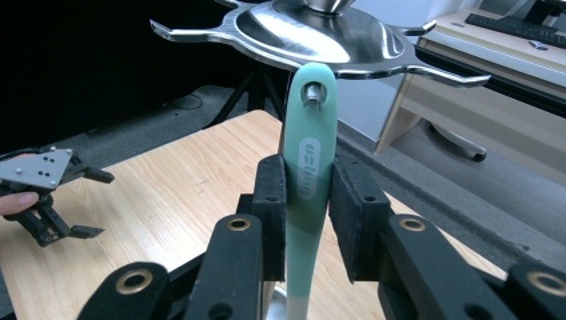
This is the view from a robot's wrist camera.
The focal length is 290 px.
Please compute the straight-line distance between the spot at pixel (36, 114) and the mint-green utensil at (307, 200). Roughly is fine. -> Somewhere around 156 cm.
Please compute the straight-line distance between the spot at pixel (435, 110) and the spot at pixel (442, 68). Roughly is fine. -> Somewhere around 45 cm.
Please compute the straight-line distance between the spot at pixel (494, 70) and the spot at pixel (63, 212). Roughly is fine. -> Somewhere around 147 cm.
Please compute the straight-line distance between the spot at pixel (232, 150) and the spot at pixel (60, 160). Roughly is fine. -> Somewhere around 34 cm.
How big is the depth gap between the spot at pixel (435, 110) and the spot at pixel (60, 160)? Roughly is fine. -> My estimate is 103 cm.
